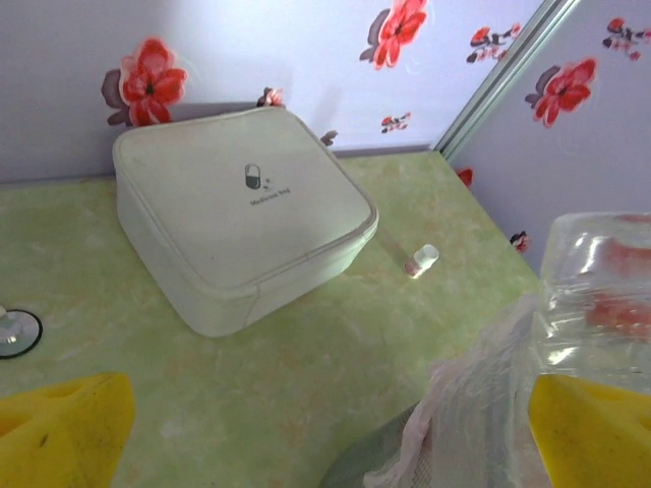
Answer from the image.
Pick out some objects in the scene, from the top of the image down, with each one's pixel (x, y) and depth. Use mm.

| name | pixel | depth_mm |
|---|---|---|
| small glass vial | [421, 260] | 558 |
| round silver black disc | [20, 330] | 354 |

